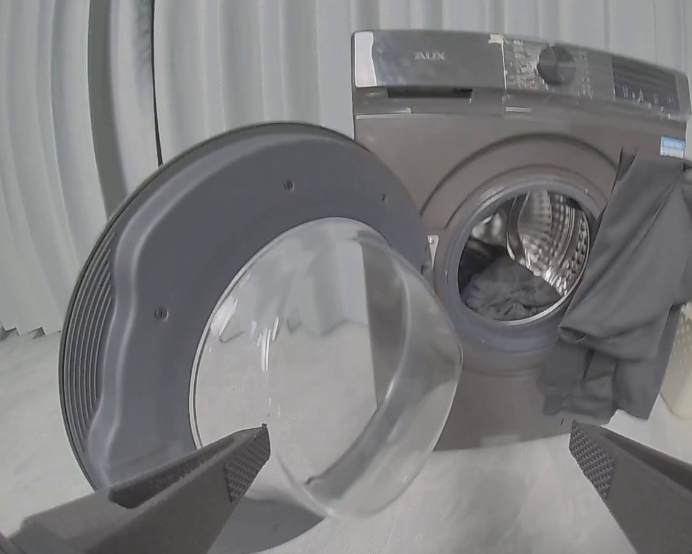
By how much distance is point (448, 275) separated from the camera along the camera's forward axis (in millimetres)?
510

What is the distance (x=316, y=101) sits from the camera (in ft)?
3.10

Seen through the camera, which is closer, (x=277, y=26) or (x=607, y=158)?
(x=607, y=158)

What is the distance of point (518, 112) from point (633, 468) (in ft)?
1.56

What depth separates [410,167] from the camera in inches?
17.60

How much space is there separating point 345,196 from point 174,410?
0.733ft

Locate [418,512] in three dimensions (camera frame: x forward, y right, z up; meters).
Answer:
(0.562, 0.129, -0.491)

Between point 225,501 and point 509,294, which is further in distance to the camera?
point 509,294

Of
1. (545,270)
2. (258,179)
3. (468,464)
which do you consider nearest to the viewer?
(258,179)

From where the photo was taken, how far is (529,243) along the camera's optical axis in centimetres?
75.5

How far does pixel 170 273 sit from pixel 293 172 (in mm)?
117

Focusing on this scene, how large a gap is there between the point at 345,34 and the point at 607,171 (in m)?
0.82

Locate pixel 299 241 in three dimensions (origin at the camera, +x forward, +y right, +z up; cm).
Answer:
(26.4, -3.9, 2.9)

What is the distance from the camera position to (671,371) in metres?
0.59

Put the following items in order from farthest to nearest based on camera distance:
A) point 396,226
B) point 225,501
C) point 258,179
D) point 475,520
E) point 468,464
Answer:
point 468,464 > point 475,520 > point 396,226 > point 258,179 > point 225,501

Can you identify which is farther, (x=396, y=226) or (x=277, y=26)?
(x=277, y=26)

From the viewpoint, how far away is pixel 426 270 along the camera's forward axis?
45.4 cm

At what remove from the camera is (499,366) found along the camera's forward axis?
0.57 m

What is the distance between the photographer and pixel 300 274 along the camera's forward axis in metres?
0.26

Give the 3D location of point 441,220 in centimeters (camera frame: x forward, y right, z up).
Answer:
(48.1, 14.8, 8.9)

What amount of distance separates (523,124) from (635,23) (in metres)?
1.02

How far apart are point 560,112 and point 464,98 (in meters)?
0.15

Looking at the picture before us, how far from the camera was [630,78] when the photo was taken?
1.051 ft
